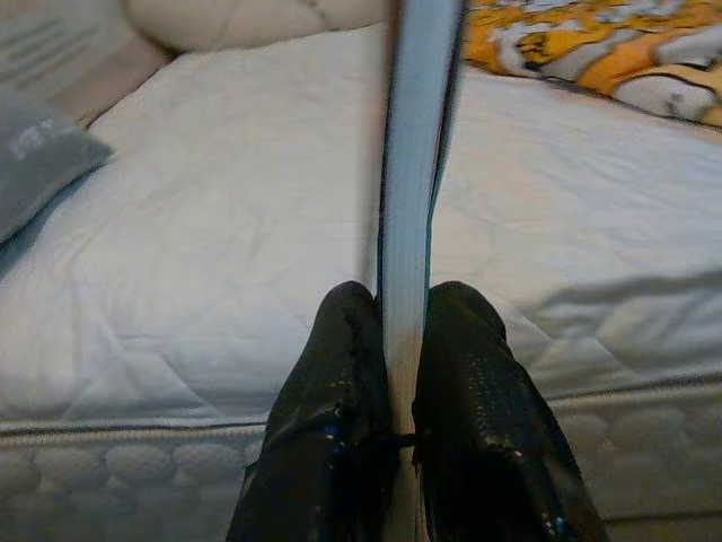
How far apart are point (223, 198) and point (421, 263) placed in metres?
0.545

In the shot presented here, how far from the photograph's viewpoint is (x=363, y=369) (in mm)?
67

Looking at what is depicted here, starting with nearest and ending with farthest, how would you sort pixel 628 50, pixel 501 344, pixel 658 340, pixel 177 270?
pixel 501 344 < pixel 658 340 < pixel 177 270 < pixel 628 50

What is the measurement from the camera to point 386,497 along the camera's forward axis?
0.068 meters

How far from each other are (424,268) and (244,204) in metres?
0.518

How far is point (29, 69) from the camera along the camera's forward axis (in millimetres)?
841

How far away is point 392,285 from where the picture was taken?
0.249 ft

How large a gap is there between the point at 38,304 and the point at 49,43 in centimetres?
69.8

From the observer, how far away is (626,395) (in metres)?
0.413

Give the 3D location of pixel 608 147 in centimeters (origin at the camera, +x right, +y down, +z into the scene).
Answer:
(30.6, -14.9, 56.0)

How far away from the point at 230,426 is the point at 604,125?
581 millimetres

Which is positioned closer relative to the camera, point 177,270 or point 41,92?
point 177,270

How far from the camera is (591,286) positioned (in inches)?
15.56

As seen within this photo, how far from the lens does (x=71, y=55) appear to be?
940mm

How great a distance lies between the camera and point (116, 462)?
44.5 centimetres

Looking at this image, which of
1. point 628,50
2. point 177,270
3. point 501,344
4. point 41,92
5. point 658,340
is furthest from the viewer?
point 41,92

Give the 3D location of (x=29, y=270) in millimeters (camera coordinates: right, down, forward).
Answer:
(-358, 1, 503)

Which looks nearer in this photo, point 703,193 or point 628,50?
point 703,193

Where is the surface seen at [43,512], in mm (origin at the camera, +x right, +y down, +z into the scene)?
(-334, 257, 494)

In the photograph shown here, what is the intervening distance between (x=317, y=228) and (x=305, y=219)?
25mm

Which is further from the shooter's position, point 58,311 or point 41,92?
point 41,92

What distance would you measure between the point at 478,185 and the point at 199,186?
362 millimetres

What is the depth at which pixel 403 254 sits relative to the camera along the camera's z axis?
0.075 meters
